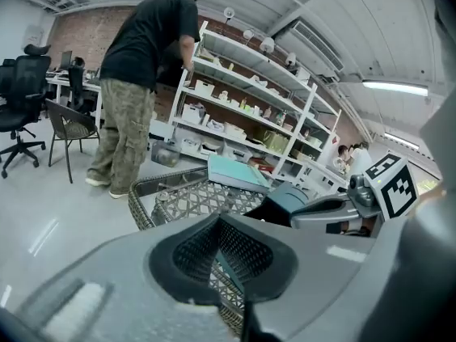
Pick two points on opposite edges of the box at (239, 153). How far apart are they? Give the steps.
Real size ≈ 43.4 cm
Edges: (223, 147), (250, 157)
Size in pixels = sqrt((250 - 223)^2 + (157 - 147)^2) = 29 px
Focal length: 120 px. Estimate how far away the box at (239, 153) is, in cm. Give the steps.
Depth = focal length * real size / size in pixels = 120 * 43.4 / 29 = 179.6 cm
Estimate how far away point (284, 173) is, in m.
2.507
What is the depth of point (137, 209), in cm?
21.6
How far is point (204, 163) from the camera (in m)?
2.069
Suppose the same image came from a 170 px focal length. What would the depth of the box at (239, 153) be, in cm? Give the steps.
Depth = focal length * real size / size in pixels = 170 * 43.4 / 29 = 254.4 cm
